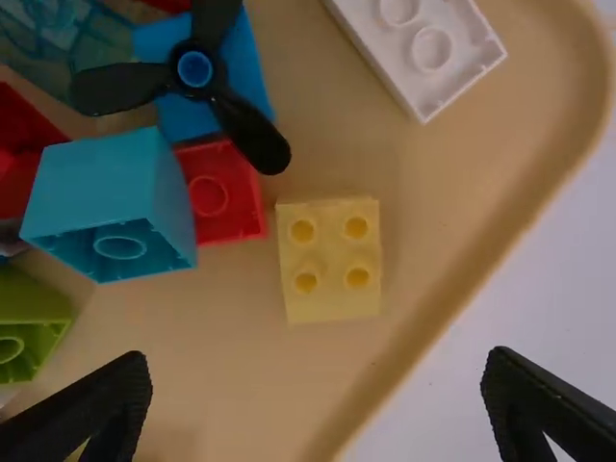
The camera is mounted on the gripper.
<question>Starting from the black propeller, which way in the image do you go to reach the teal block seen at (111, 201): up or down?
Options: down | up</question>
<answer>down</answer>
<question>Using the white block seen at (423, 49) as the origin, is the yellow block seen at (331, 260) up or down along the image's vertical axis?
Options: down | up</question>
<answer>down</answer>
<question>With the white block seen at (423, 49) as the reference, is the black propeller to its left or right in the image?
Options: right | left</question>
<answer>left</answer>
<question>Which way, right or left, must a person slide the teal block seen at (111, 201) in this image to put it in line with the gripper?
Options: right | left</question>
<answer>right</answer>
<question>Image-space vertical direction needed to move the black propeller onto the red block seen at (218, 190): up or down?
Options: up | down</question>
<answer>down</answer>
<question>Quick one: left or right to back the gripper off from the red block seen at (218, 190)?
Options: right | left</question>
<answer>right</answer>
